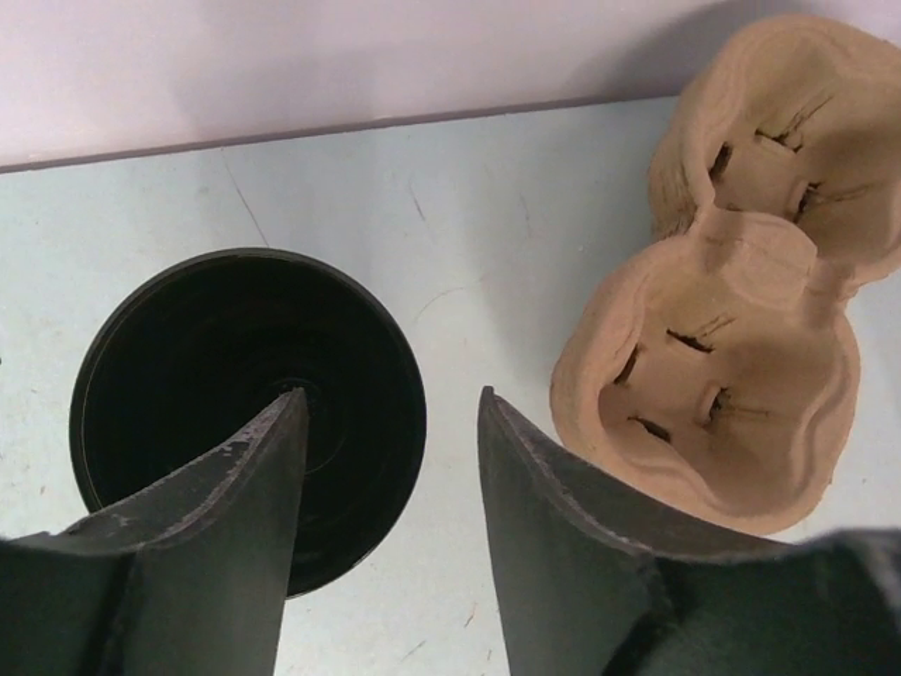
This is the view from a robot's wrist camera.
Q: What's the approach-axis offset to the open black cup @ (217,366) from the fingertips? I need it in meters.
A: 0.029m.
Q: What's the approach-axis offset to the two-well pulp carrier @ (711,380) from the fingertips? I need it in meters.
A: 0.077m.
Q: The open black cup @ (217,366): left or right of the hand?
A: Left.
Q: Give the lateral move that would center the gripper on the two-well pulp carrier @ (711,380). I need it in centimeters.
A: Right by 14.6cm.
